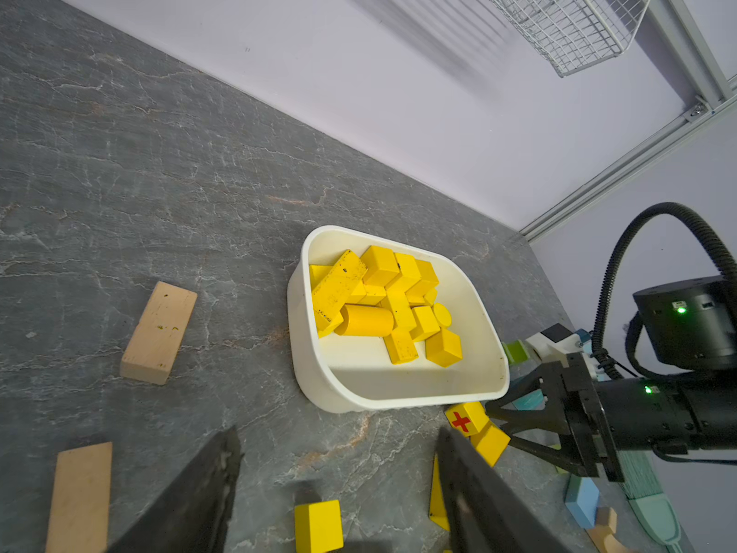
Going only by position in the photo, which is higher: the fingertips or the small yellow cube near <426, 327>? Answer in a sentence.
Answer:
In the photo, the small yellow cube near <426, 327> appears higher than the fingertips.
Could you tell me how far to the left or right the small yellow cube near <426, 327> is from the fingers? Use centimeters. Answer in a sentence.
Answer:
Lining my fingers up with the small yellow cube near <426, 327> takes a sideways move of 11.0 centimetres right.
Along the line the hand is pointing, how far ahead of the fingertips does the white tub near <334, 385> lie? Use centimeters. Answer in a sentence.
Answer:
The along-axis distance from the fingertips to the white tub works out to 9.9 centimetres.
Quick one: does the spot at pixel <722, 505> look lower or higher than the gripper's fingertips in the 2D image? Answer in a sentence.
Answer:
In the 2D image, the spot at pixel <722, 505> appears lower than the gripper's fingertips.
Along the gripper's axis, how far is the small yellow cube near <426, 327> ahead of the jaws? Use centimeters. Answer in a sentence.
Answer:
To be level with the small yellow cube near <426, 327>, the gripper must still advance 23.0 centimetres.
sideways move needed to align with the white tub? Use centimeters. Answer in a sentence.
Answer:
To line the gripper up with the white tub, it needs to move 0.3 centimetres right.
